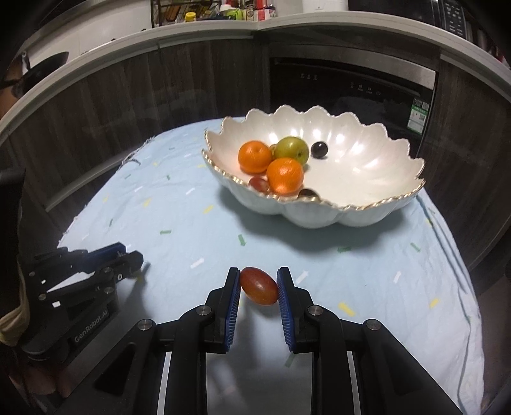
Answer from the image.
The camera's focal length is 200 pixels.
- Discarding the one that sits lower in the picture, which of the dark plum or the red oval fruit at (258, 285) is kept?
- the dark plum
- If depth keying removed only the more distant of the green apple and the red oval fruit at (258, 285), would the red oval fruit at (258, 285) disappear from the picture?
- no
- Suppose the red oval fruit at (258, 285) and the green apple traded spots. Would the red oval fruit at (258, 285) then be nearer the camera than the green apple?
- no
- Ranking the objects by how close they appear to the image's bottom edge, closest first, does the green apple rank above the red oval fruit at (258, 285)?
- no
